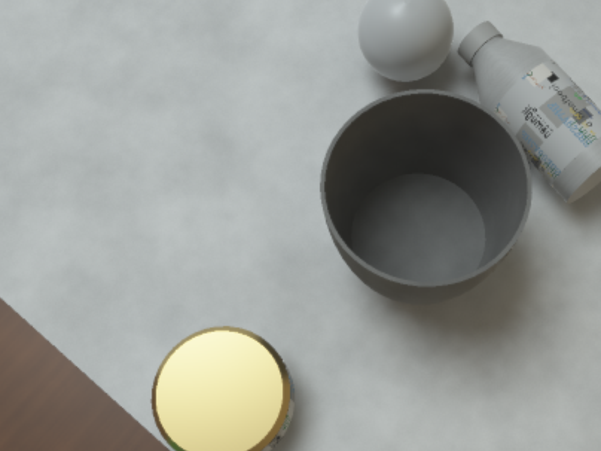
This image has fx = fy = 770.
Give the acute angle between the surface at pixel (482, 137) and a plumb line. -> approximately 4 deg
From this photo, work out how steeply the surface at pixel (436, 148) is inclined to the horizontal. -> approximately 79 deg
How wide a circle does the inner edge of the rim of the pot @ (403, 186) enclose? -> approximately 115mm
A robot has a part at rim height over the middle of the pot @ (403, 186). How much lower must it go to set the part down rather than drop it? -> approximately 88mm
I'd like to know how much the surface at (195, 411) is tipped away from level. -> approximately 0 deg
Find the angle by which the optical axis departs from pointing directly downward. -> approximately 21 deg
